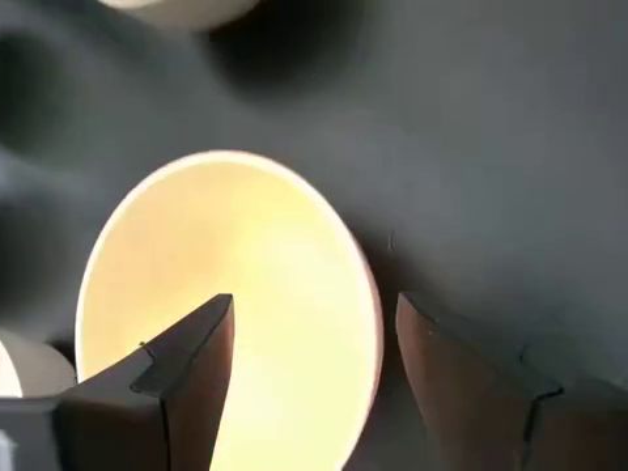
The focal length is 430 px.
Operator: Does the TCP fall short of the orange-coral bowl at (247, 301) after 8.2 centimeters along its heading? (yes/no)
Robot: Yes
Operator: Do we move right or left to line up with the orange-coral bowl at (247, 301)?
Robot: left
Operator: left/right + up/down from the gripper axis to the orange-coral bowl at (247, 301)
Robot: 2.5 centimeters left, then 5.9 centimeters down
